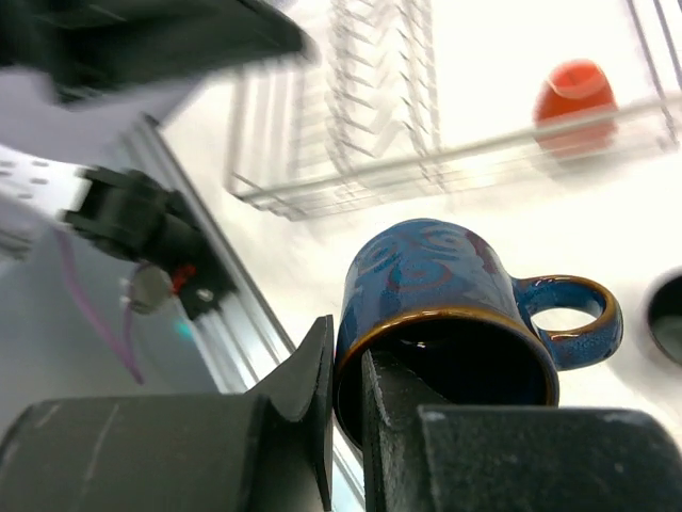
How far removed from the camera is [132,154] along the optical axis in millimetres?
653

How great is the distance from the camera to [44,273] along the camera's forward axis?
0.647m

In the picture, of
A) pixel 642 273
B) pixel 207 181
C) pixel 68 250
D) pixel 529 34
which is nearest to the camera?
pixel 642 273

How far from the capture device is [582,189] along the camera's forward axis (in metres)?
0.374

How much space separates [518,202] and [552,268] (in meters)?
0.071

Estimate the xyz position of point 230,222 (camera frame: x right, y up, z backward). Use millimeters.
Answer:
(-151, 51, -532)

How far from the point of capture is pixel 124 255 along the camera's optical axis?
44.9 centimetres

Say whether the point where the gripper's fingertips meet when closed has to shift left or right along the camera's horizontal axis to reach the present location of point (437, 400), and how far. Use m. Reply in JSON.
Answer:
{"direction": "right", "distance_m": 0.018}

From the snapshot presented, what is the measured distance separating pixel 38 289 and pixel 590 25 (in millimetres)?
810

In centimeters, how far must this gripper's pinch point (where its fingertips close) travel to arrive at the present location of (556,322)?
26.4

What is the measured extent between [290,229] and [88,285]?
32.9 centimetres

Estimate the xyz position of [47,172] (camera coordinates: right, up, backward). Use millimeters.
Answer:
(-291, 87, -398)

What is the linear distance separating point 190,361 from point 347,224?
238mm

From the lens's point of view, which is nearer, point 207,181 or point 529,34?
point 529,34

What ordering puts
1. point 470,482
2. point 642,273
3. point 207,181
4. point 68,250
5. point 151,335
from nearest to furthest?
1. point 470,482
2. point 642,273
3. point 151,335
4. point 207,181
5. point 68,250

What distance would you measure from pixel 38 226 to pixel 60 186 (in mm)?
380

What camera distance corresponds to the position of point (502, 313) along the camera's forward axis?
112 mm

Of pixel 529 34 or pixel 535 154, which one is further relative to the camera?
pixel 529 34

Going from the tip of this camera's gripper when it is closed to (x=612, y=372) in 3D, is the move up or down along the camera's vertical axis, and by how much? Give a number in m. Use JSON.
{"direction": "down", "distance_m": 0.067}

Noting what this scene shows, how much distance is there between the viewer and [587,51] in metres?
0.416

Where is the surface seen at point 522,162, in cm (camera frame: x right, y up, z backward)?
(16.8, 9.7, -40.4)

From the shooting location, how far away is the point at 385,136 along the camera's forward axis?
1.571ft

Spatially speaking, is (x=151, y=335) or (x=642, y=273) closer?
(x=642, y=273)

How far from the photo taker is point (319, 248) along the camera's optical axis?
46.5 cm

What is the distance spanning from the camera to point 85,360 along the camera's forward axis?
549 mm

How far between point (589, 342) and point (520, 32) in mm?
449

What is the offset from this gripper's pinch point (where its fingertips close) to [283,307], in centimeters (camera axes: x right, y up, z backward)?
(-7.0, -3.1, -30.7)
